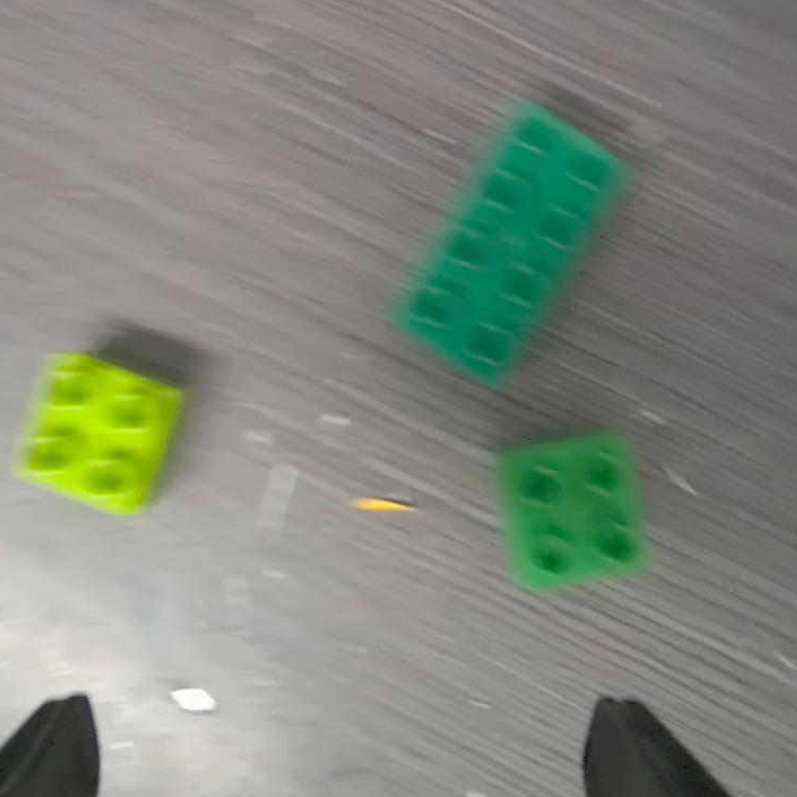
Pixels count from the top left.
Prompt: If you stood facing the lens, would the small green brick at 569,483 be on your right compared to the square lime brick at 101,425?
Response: No

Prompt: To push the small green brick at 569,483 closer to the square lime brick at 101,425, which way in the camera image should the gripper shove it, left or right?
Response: Left

